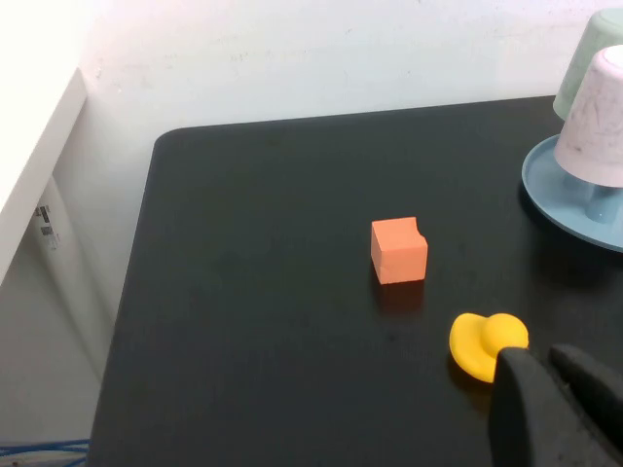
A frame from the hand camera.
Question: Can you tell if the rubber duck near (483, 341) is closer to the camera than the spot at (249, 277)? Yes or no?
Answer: Yes.

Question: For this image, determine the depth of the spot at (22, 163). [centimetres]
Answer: 52.9cm.

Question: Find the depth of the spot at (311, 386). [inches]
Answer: 16.1in.

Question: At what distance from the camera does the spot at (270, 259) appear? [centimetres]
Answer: 51.4cm.

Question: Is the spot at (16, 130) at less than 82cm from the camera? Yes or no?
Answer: Yes.

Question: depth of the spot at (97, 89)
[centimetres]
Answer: 70.2cm.

